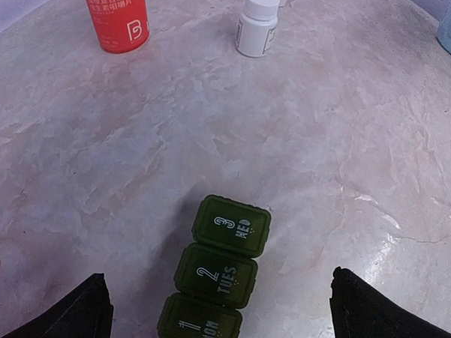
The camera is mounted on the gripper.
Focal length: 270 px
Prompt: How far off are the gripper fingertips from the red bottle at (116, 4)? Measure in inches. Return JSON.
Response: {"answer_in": 8.5}

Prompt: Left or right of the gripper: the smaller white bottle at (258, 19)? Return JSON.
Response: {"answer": "right"}

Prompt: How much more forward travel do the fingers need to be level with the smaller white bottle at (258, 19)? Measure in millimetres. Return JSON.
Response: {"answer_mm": 165}

